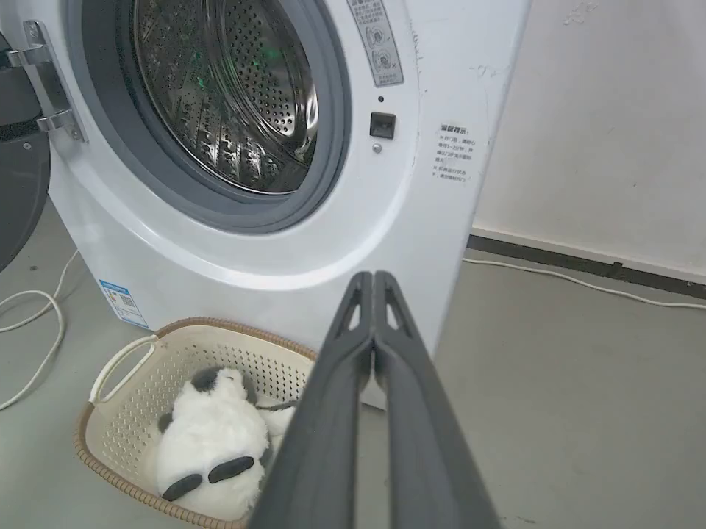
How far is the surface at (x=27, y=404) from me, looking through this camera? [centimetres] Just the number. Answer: 62.0
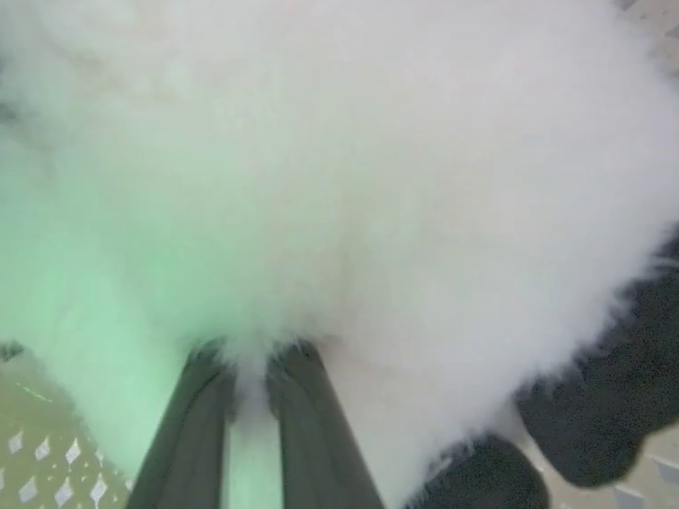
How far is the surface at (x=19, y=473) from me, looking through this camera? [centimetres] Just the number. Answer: 11.3
